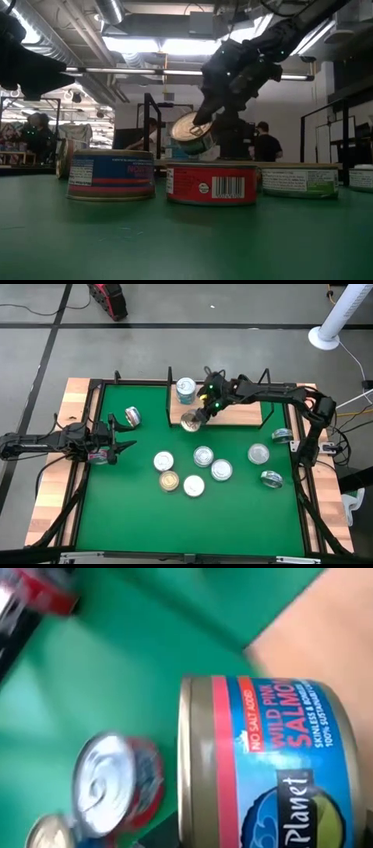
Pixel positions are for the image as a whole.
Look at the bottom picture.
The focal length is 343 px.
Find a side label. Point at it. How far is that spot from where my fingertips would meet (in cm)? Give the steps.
Where the fingertips would meet: at (272, 814), depth ≈ 10.9 cm
Side label: at (288, 748), depth ≈ 8.6 cm
Ahead = object depth - fingertip depth = 8.6 - 10.9 = -2.3 cm
Right of the fingertips ≈ 0.2 cm
Down from the fingertips ≈ -2.1 cm
Straight-line distance = √(ahead² + right² + down²) = √((-2.3)² + 0.2² + (-2.1)²) = 3.1 cm
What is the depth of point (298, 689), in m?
0.10
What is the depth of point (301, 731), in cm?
9.0
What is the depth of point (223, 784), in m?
0.08
